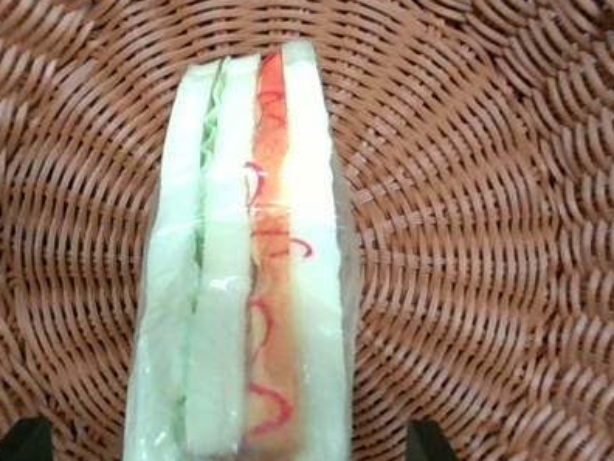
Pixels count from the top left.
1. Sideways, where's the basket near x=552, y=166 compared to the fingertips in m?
right 0.116 m
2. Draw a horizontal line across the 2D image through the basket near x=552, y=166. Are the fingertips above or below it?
below
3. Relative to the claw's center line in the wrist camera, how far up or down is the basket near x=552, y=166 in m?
up 0.067 m
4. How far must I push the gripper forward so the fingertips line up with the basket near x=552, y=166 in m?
0.075 m
